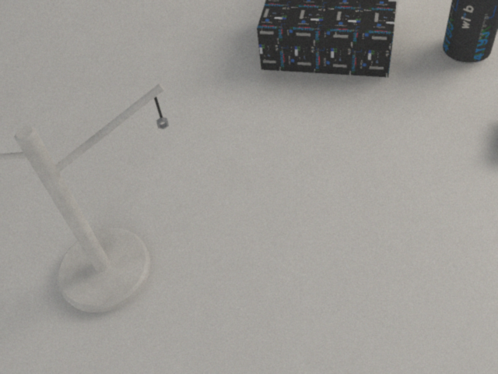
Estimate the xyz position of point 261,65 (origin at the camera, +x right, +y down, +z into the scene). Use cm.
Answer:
(1.9, -17.6, 82.4)

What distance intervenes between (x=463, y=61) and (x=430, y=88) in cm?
6.7

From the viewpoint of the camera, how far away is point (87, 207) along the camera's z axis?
0.705 meters

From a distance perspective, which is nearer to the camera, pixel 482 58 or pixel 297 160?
pixel 297 160

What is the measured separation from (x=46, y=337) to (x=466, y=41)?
639 mm

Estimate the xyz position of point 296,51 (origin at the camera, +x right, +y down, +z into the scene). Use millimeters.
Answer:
(65, -188, 791)

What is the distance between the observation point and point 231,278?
24.52 inches

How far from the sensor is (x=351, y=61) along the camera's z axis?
78.6 cm

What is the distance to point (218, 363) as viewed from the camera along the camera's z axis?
0.565 m

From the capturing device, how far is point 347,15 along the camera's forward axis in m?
0.771

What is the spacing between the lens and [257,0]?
940mm

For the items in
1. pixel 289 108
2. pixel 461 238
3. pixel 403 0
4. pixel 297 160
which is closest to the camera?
pixel 461 238

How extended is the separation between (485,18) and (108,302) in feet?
1.905

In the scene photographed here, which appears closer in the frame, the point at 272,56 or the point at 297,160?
the point at 297,160

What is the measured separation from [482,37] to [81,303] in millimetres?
603

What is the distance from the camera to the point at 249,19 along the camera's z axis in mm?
910

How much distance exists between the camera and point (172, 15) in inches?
36.89

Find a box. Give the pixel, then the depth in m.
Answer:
(327, 36), 0.761 m
